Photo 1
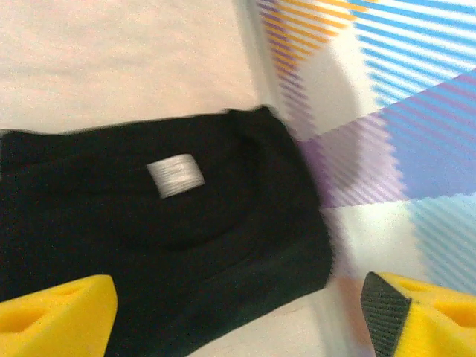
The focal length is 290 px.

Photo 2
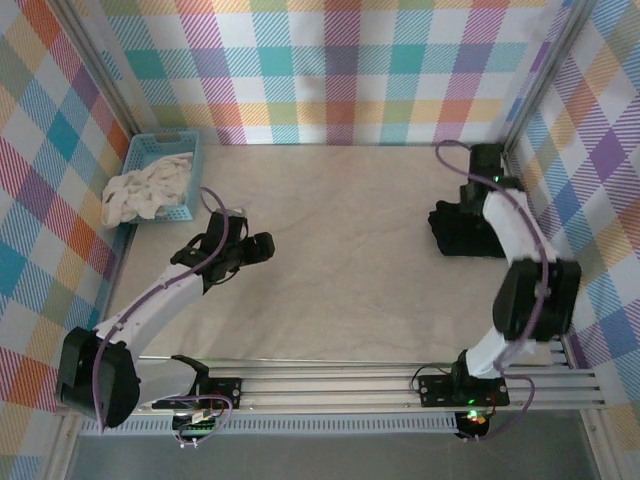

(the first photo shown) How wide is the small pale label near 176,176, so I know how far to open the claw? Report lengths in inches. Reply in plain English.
Best guess: 1.5 in.

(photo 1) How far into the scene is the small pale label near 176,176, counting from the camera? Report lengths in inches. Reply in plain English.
Roughly 9.2 in from the viewpoint.

